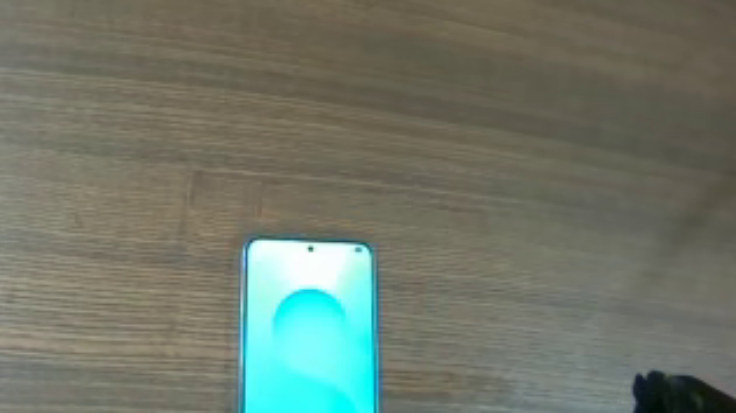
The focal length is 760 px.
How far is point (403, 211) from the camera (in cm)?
42.0
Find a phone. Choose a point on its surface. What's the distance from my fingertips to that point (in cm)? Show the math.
Where the fingertips would meet: pixel (293, 409), depth ~ 9.5 cm
Phone: pixel (307, 351), depth ~ 37.8 cm
Ahead = object depth - fingertip depth = 37.8 - 9.5 = 28.3 cm
Right of the fingertips ~ 0.4 cm
Down from the fingertips ~ 7.1 cm
Straight-line distance = sqrt(ahead**2 + right**2 + down**2) = sqrt(28.3**2 + 0.4**2 + 7.1**2) = 29.2 cm
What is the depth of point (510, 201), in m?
0.44
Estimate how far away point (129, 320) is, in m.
0.36
